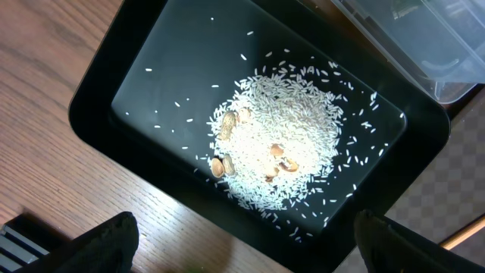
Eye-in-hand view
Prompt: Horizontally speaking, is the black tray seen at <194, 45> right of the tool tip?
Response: No.

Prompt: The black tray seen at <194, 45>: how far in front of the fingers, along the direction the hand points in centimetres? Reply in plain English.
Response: 16.7 cm in the pointing direction.

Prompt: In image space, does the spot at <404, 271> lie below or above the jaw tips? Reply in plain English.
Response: The spot at <404, 271> appears below the jaw tips in the camera image.

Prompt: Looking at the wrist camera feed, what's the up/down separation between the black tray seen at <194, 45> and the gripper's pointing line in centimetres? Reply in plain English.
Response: A correction of 4.8 cm up.

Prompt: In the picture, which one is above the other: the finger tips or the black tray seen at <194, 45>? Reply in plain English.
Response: In the picture, the black tray seen at <194, 45> is above the finger tips.

